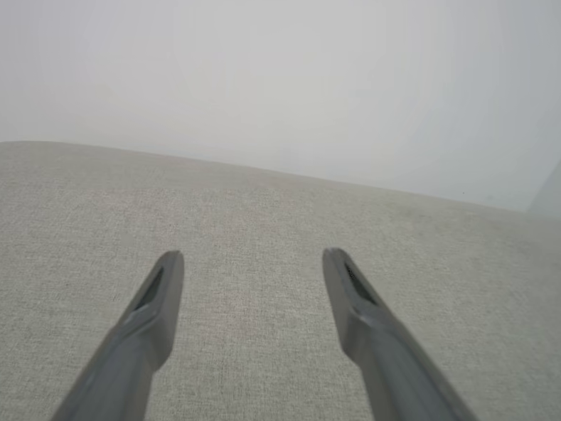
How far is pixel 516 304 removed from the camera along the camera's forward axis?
331 millimetres

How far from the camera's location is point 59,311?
0.737 ft

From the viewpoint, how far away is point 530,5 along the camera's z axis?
586 mm

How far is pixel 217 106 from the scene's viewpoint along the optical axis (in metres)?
0.61

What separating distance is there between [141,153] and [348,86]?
1.225ft

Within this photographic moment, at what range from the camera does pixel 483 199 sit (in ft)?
2.60

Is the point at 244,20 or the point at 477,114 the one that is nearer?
the point at 244,20

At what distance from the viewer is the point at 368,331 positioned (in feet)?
0.26

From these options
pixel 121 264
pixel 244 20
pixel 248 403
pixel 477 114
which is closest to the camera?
pixel 248 403

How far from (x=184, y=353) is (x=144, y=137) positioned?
50.0 centimetres

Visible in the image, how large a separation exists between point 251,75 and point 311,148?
0.18 metres

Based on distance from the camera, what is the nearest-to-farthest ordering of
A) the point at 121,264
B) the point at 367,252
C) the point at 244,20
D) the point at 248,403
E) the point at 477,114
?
the point at 248,403 → the point at 121,264 → the point at 367,252 → the point at 244,20 → the point at 477,114

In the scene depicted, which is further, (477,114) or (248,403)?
(477,114)

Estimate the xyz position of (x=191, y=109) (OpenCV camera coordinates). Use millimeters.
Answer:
(-158, -180, 612)

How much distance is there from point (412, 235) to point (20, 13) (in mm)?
642

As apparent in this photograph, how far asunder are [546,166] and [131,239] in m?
0.84

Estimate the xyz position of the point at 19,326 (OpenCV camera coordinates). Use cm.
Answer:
(-16.6, 7.4, 21.1)

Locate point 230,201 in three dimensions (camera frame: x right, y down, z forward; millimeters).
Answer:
(-55, -10, 385)

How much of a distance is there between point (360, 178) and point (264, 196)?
36.7 cm

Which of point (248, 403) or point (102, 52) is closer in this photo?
point (248, 403)

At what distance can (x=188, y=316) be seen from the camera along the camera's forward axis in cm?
24.3

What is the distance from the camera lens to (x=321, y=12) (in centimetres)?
54.8

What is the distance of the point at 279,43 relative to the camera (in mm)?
570
